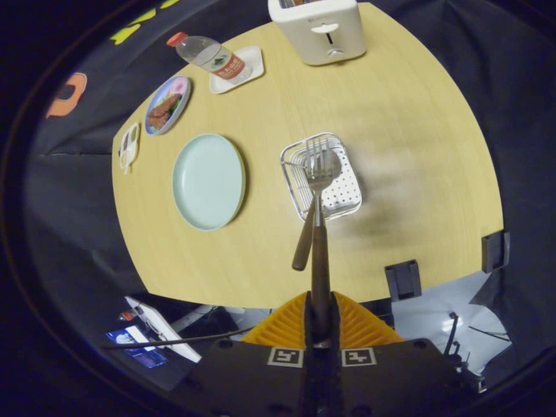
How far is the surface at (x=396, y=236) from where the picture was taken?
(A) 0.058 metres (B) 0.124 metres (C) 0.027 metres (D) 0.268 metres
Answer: (D) 0.268 metres
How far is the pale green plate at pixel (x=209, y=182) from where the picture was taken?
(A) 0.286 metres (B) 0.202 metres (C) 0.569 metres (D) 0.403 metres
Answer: (D) 0.403 metres
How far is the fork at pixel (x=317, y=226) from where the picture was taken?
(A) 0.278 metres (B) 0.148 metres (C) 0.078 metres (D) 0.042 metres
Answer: (B) 0.148 metres
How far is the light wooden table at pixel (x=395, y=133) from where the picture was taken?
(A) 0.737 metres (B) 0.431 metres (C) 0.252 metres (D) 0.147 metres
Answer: (C) 0.252 metres
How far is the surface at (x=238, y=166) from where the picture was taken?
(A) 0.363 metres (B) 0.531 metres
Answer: (A) 0.363 metres
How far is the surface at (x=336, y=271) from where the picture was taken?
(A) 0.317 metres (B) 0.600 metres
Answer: (A) 0.317 metres
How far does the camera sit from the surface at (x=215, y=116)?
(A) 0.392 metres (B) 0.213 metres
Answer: (A) 0.392 metres
